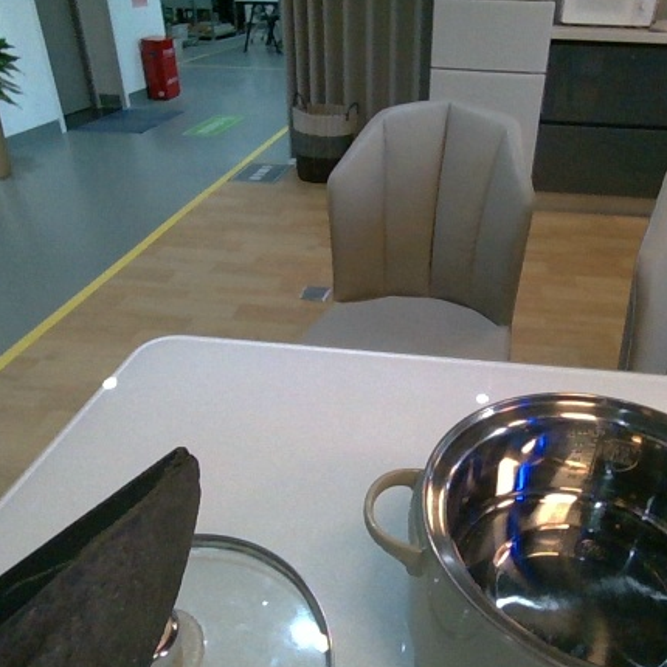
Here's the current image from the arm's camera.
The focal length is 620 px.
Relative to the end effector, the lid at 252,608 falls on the left.
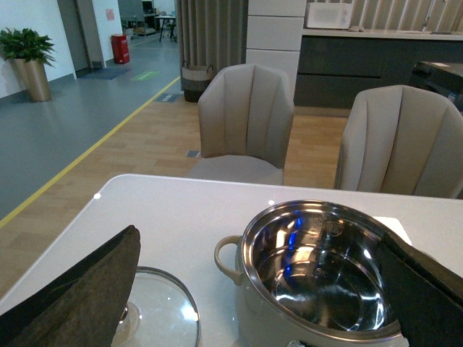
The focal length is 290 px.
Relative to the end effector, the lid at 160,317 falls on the left.
